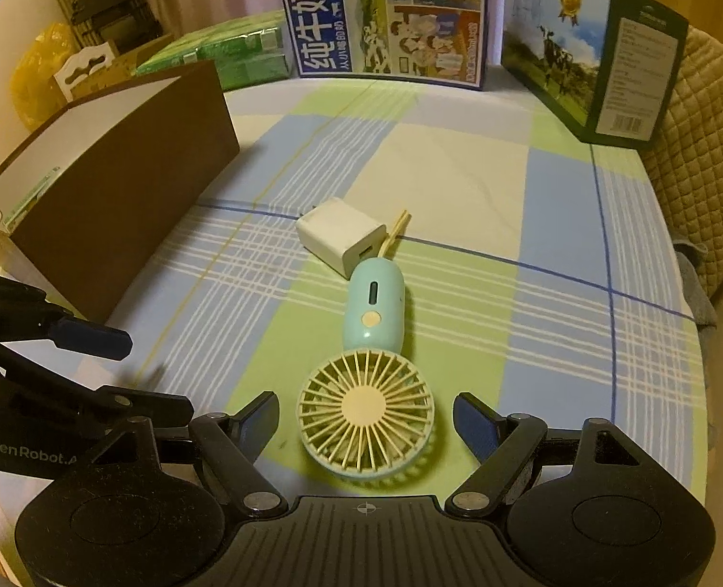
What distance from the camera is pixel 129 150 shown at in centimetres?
22.2

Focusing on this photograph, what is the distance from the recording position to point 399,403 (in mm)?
155

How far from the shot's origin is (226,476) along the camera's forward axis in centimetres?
6.4

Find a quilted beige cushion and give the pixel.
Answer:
(690, 173)

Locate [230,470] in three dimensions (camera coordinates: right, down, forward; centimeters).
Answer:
(-2.8, 3.7, 6.6)

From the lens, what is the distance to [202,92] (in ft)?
0.905

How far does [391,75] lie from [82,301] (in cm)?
46.7

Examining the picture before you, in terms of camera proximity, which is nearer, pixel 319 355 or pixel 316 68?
pixel 319 355

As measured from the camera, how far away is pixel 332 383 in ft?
0.537

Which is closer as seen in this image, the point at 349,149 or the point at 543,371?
the point at 543,371

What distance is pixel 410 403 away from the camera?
0.506ft

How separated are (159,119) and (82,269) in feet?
0.454

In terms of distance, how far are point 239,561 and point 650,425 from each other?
0.766ft

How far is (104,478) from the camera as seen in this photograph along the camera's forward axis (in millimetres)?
51

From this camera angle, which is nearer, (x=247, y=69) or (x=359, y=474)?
(x=359, y=474)

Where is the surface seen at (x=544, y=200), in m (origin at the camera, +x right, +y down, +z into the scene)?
(0.159, -0.083, 0.276)

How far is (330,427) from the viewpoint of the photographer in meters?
0.149

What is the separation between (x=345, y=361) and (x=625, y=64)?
404 millimetres
